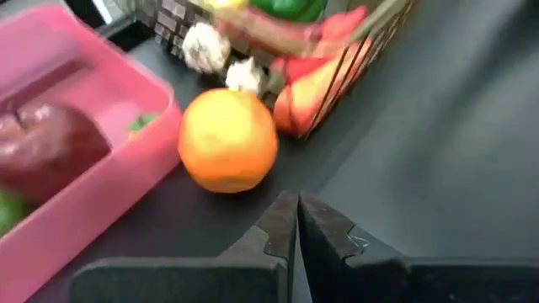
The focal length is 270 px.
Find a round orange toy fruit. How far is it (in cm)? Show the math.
Pixel: (229, 142)
Opposite edges: (228, 89), (228, 192)
Size in the image = 192 − 89 = 103 px
Actual size ≈ 7.0 cm
Distance = focal length × actual size / size in the image = 270 × 7.0 / 103 = 18.3 cm
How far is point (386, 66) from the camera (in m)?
0.287
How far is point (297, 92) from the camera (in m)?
0.227
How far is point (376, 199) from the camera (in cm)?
21.6
